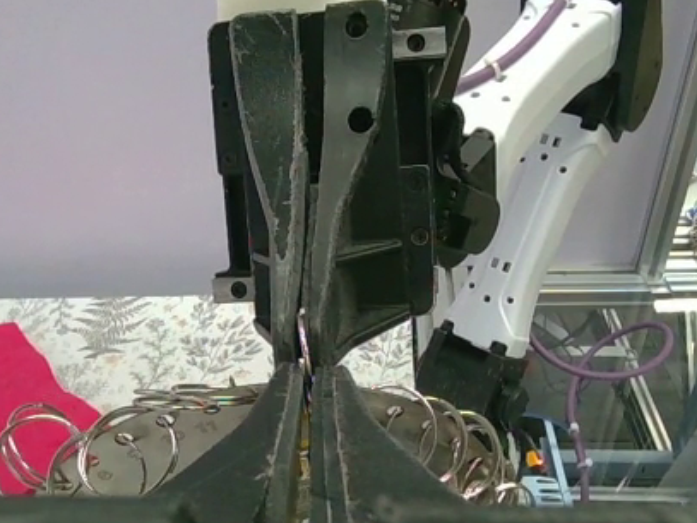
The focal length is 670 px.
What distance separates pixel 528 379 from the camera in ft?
2.37

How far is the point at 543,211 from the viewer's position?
528mm

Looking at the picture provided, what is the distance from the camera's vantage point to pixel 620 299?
2.764 feet

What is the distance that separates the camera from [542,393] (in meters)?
0.70

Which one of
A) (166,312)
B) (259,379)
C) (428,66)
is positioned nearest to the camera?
(428,66)

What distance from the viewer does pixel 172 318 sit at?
83.6 centimetres

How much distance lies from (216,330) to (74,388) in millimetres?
177

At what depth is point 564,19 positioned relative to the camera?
1.478ft

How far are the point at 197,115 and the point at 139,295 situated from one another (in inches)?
10.06

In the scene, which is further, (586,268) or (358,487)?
(586,268)

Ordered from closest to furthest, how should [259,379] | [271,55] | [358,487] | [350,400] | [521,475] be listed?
[358,487] → [350,400] → [271,55] → [521,475] → [259,379]

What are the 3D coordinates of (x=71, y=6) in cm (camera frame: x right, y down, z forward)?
(-30.4, -27.9, 72.8)

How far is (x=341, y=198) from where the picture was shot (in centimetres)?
17.7

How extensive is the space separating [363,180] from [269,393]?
11.0cm

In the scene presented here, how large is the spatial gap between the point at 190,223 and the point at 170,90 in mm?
177

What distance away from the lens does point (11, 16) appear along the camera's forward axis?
736mm

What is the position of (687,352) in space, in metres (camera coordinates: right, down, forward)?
(0.386, 0.104, 0.766)

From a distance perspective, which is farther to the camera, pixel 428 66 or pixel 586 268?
pixel 586 268

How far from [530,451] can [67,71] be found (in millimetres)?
656

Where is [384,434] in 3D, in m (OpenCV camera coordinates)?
(0.005, 0.026, 0.100)

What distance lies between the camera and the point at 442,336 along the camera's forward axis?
55.4 centimetres

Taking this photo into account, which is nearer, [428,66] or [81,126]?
[428,66]

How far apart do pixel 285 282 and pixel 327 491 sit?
83mm
